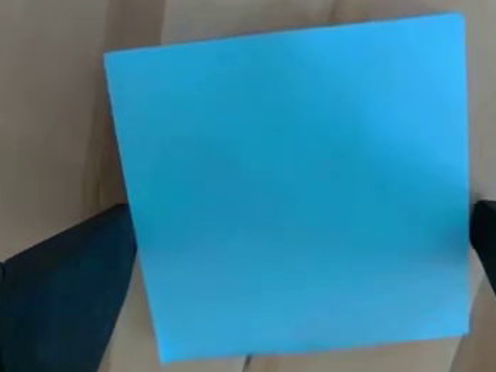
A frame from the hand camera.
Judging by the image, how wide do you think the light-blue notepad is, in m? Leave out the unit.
0.072

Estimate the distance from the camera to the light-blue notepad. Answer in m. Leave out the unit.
0.096

